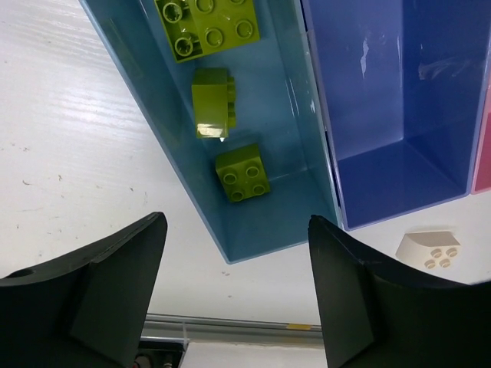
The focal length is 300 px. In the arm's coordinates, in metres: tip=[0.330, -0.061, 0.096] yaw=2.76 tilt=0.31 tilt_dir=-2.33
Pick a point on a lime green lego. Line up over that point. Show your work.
Lime green lego: at (202, 27)
Where the gripper would land: (225, 152)
Offset right in the picture ≈ -0.010 m
Offset up in the picture ≈ 0.079 m
Picture right, in the arm's axes = (cos(yaw), sin(yaw)) = (cos(2.76), sin(2.76)) = (-0.928, 0.372)
Picture up, in the arm's axes = (-sin(yaw), cos(yaw)) = (-0.372, -0.928)
Move = offset right × picture right + offset up × picture up = -0.010 × (-0.928, 0.372) + 0.079 × (-0.372, -0.928) = (-0.020, -0.077) m
Goal = tip + move = (0.330, -0.061) + (-0.020, -0.077) = (0.310, -0.138) m
Distance to move = √((-0.020)² + (-0.077)²) = 0.080 m
Already lined up (within 0.02 m)? 0.080 ≥ 0.02, so no
